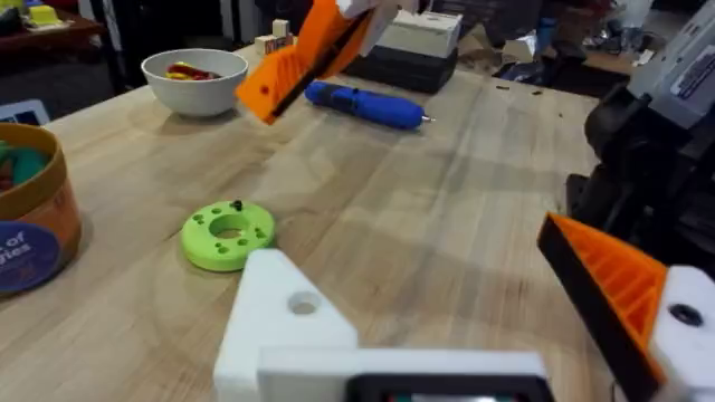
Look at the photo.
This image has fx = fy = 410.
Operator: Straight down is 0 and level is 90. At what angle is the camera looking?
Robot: 54°
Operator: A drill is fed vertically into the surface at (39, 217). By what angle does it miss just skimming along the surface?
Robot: 3°
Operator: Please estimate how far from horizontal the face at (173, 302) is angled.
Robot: 0°
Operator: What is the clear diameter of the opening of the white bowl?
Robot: 14.1 cm
